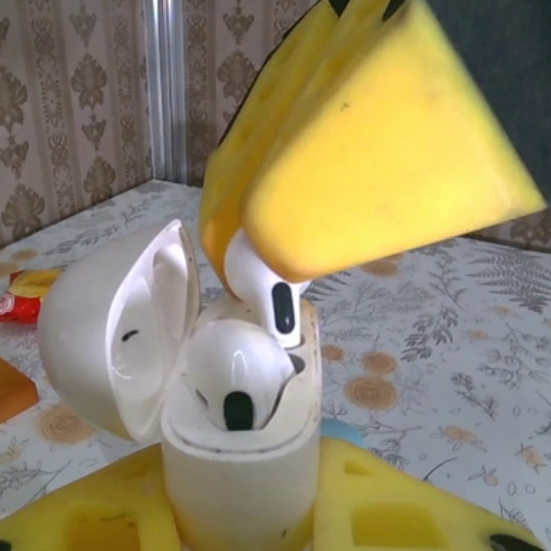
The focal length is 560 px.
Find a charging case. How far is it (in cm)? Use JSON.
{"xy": [122, 314], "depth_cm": 6.9}
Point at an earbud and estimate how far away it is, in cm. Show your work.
Position in the image: (239, 369)
Edge pixels: (187, 348), (278, 399)
Apparent size = √((278 − 187)² + (399 − 348)²) = 104 px
True size ≈ 1.3 cm
Depth = focal length × true size ÷ apparent size = 560 × 1.3 ÷ 104 = 7.0 cm
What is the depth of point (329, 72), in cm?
8.2
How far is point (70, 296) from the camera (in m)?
0.07
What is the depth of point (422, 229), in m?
0.08
